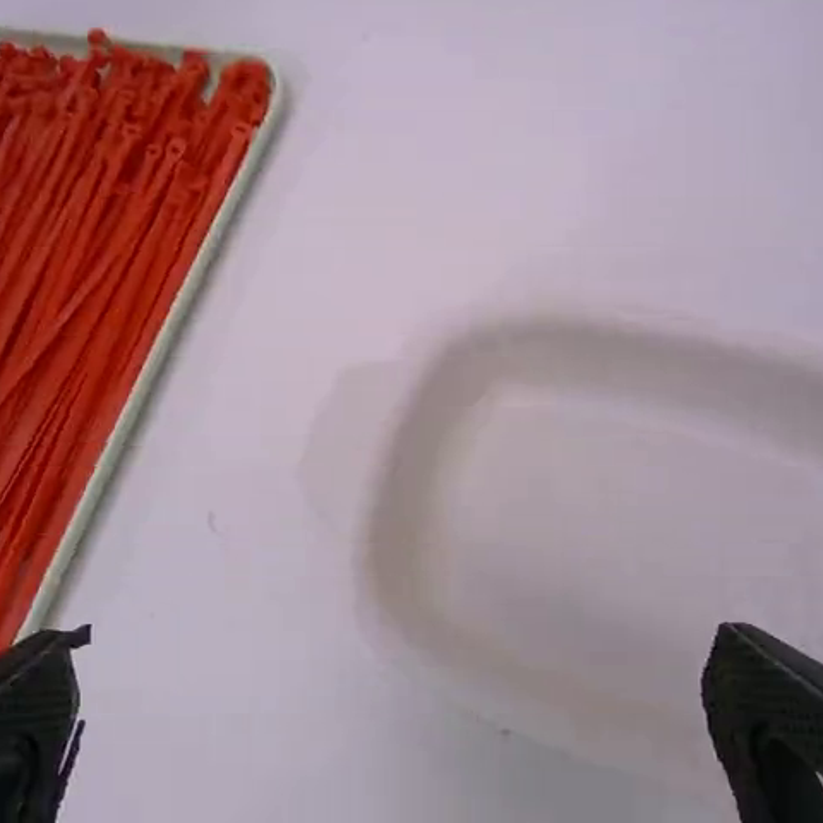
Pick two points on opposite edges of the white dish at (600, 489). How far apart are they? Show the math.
Physical size ≈ 14.3 cm
Edge pixels: (622, 766), (709, 340)
Apparent size = √((709 − 622)² + (766 − 340)²) = 435 px
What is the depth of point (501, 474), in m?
0.266
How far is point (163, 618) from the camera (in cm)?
27.3
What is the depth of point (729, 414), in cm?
25.1
